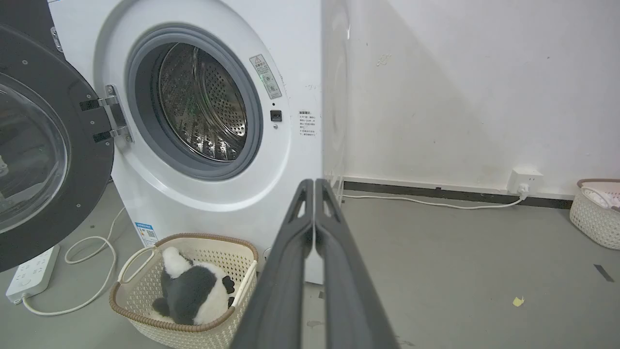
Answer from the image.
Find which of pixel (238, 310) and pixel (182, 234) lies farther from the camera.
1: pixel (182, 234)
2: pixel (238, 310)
1: pixel (182, 234)
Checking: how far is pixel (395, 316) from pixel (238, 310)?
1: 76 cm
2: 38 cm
2: 38 cm
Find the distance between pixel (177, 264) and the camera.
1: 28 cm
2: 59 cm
2: 59 cm
